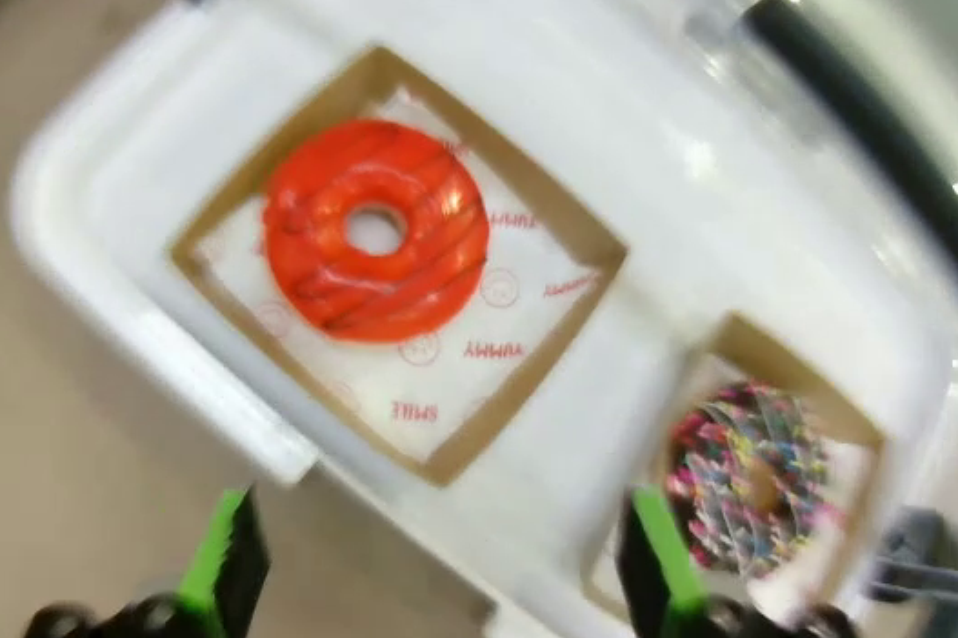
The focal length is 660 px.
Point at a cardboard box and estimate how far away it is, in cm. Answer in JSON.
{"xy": [368, 82], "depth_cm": 26.9}
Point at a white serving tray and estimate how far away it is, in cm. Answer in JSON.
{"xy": [737, 217], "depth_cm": 31.1}
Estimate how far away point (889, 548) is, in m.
0.275
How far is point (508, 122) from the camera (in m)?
0.297
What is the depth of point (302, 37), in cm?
28.4
